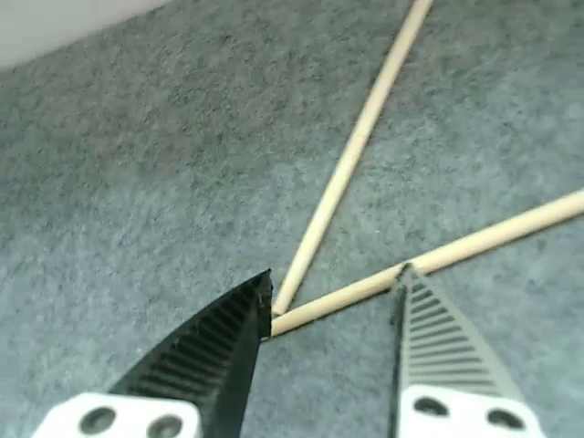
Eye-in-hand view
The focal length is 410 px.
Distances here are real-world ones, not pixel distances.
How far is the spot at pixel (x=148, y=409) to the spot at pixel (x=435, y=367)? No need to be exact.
roughly 6 cm
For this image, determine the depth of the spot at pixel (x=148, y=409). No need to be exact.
roughly 7 cm
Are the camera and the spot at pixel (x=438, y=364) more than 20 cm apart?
no
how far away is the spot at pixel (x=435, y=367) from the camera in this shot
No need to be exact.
roughly 8 cm
